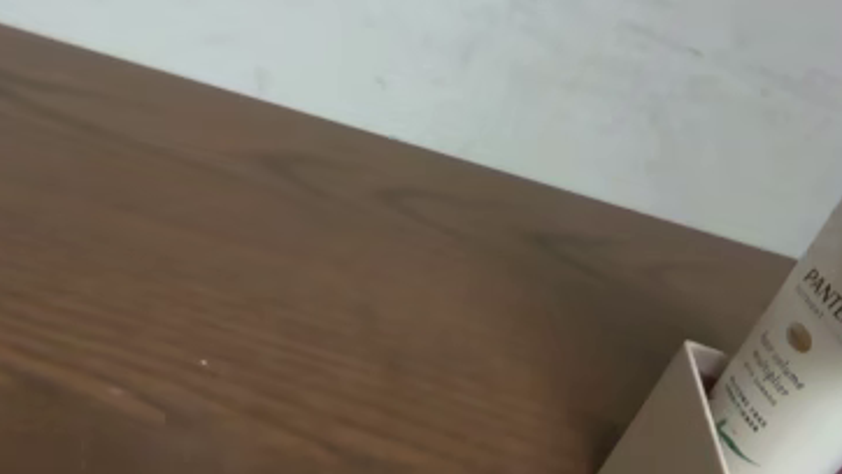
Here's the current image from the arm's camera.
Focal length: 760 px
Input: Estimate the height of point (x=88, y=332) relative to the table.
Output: 0.0 centimeters
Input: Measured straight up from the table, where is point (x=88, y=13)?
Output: 2.8 centimeters
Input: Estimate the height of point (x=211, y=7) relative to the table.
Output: 6.0 centimeters
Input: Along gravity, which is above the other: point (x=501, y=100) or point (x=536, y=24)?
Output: Point (x=536, y=24)
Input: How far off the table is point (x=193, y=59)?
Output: 1.6 centimeters
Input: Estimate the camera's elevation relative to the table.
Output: 24.1 centimeters
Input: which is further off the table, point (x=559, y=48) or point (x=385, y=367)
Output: Point (x=559, y=48)
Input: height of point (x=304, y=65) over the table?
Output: 3.7 centimeters
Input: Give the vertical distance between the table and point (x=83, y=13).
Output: 2.6 centimeters
